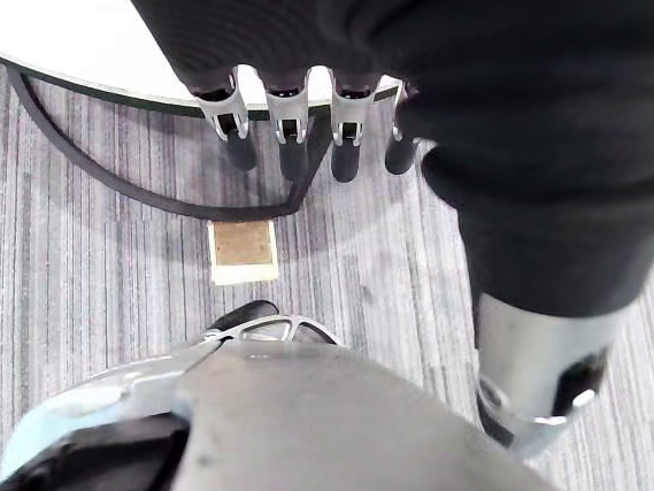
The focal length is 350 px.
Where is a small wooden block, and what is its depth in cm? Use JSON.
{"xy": [241, 245], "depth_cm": 55.5}
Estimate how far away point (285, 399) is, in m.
0.094
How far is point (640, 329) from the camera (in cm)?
68.2
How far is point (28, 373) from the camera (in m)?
0.492
